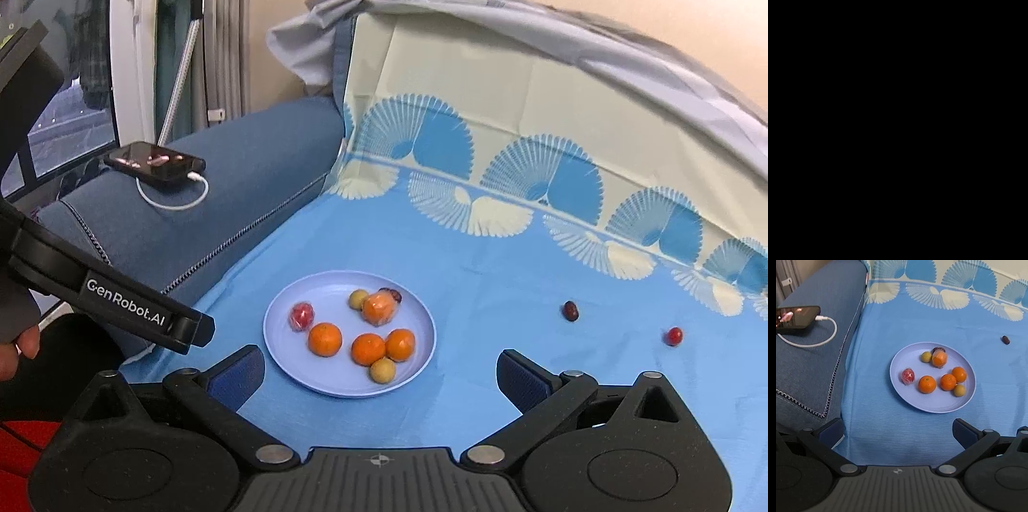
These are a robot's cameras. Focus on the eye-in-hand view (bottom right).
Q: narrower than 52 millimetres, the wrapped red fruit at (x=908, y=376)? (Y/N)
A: Y
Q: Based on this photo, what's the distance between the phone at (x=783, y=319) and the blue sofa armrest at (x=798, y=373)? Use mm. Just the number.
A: 121
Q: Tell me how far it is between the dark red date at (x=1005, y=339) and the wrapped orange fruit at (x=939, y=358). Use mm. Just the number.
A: 294
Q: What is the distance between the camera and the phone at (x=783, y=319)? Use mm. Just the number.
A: 248
